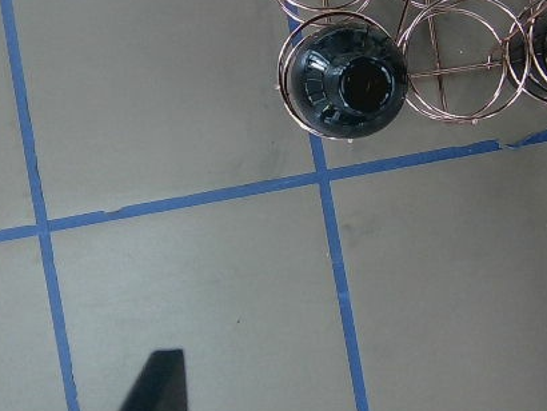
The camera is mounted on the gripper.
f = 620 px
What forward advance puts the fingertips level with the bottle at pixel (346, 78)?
0.125 m
